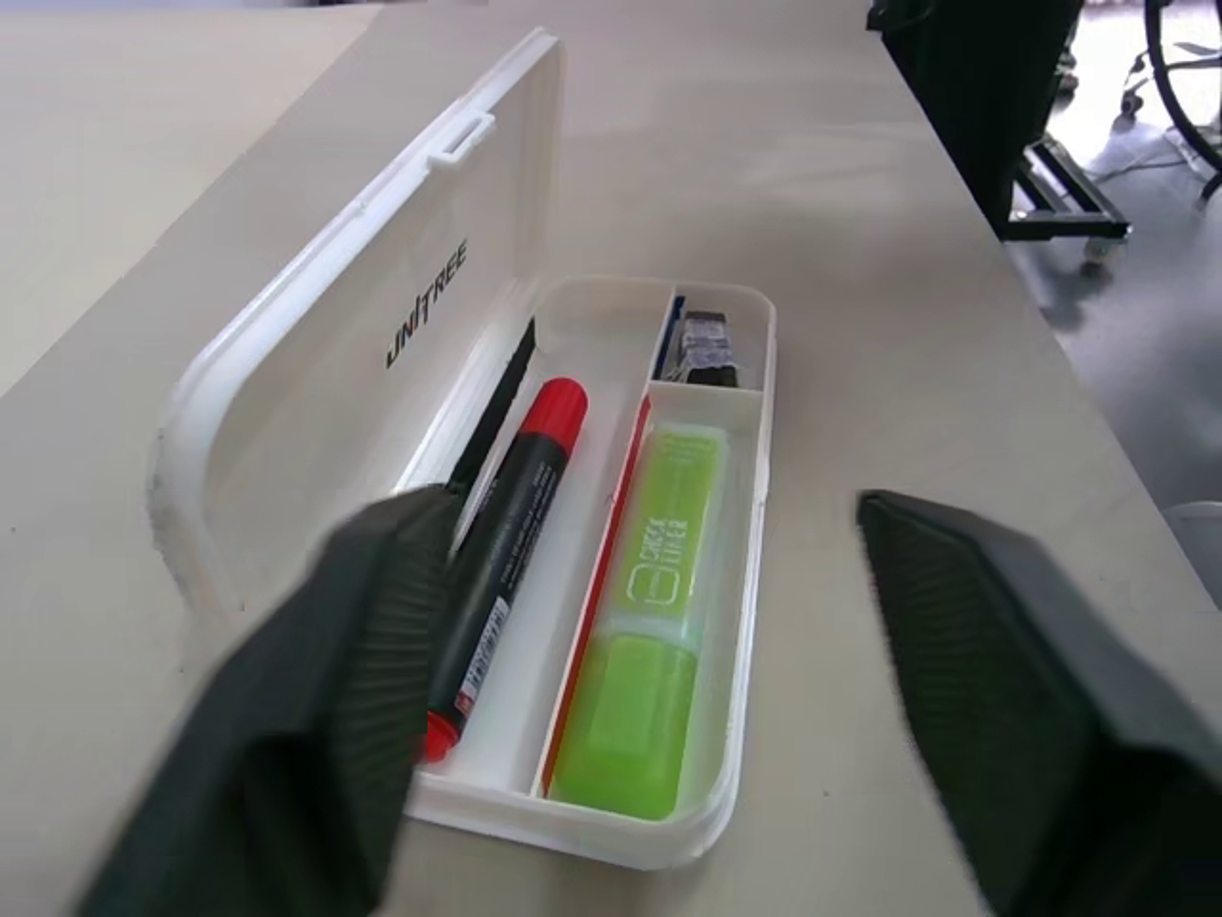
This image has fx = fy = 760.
### Before the grasp: does the lime-green highlighter fit within a 0.009m grip aperture?
no

### camera to the lid near (375, 348) distance pls
Close to 0.16m.

### So how far away from us is the lime-green highlighter in this picture?
0.14m or so.

